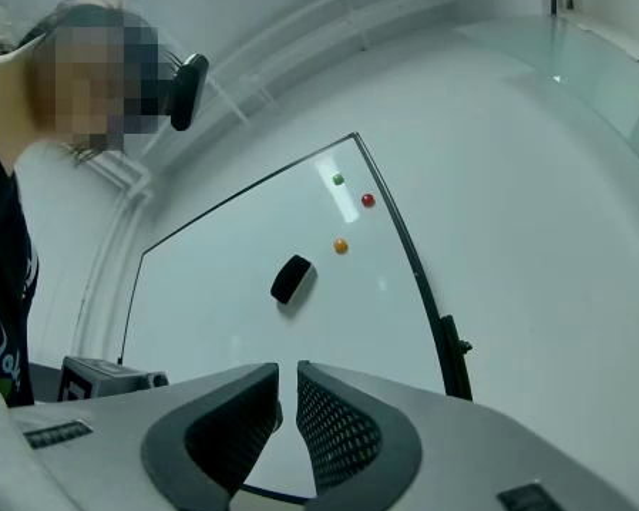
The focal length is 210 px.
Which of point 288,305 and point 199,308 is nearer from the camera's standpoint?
point 288,305

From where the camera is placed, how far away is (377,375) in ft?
1.134

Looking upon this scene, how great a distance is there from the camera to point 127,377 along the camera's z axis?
0.510ft

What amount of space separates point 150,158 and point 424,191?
2.513m

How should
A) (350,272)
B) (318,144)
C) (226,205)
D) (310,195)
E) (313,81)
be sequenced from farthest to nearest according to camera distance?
(313,81), (318,144), (226,205), (310,195), (350,272)

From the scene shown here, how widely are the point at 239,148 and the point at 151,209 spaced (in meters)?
1.147

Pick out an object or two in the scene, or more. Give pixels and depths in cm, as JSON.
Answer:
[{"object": "board", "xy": [242, 276], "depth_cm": 55.3}]

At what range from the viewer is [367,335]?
381mm

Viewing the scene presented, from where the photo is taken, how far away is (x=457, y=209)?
29.50 inches

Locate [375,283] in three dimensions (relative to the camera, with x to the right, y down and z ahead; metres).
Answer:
(0.108, 0.055, 0.414)

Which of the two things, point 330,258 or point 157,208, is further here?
point 157,208

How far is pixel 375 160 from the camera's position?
99.0cm

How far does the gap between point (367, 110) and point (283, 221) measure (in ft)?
3.549

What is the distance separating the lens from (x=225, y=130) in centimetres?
193.4

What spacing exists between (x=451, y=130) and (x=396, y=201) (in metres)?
0.508

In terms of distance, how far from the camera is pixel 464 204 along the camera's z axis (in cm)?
74.6

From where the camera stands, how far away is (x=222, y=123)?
1861 mm

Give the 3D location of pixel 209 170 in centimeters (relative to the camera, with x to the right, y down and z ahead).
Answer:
(-98.5, -78.9, 171.3)
